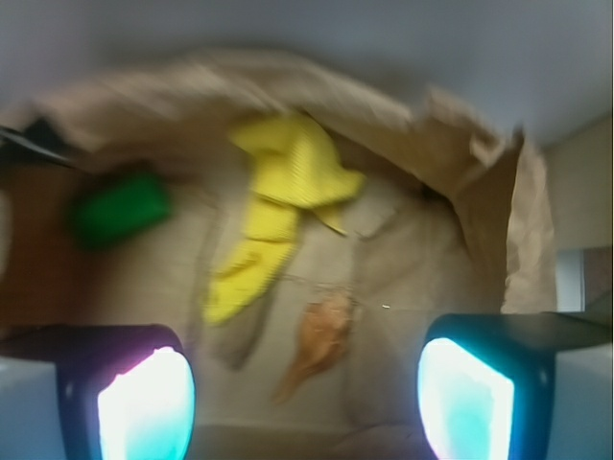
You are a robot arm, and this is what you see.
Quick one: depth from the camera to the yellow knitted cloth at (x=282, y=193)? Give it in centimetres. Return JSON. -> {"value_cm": 18.3}
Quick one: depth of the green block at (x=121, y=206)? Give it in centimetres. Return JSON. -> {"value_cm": 20.2}
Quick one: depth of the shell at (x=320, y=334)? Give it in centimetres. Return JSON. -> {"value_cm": 18.7}
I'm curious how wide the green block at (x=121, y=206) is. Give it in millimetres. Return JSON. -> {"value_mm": 34}
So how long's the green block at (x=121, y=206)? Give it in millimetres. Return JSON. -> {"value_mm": 67}
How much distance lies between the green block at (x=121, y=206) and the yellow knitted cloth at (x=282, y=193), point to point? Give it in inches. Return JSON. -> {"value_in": 4.2}
